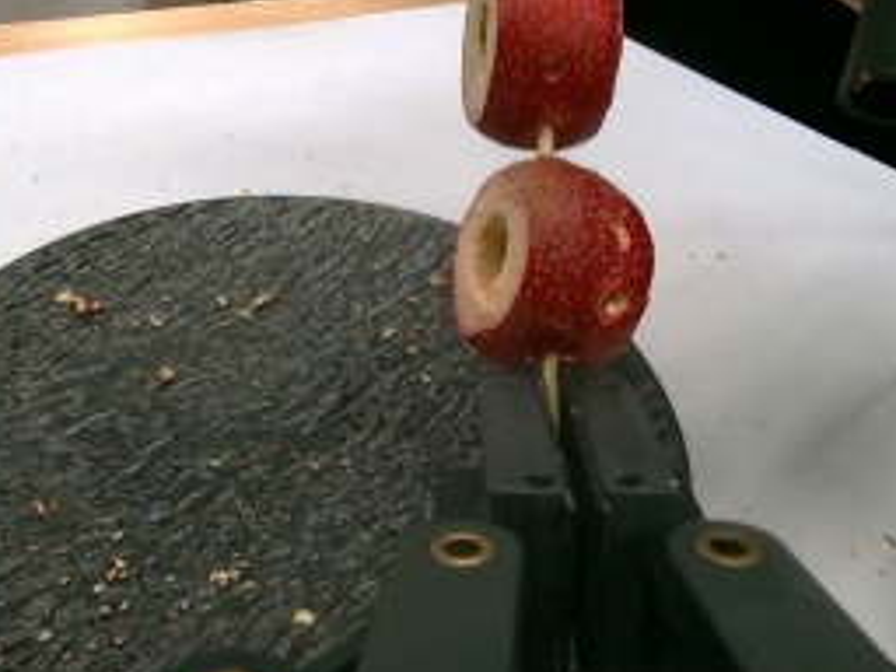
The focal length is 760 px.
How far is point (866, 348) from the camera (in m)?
0.308
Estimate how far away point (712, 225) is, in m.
0.363
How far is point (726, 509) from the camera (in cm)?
23.1
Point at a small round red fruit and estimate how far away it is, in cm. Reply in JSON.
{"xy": [551, 264], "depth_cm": 9.5}
